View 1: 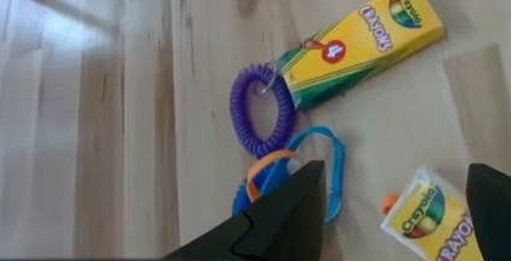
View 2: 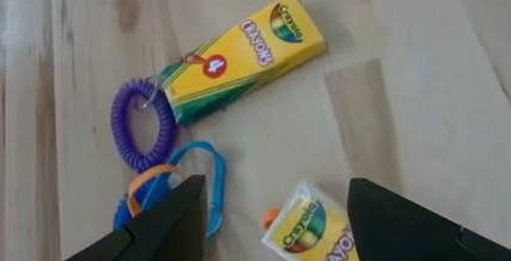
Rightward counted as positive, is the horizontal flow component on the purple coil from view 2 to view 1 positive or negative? positive
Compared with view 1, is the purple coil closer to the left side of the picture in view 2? yes
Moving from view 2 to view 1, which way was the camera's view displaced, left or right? left
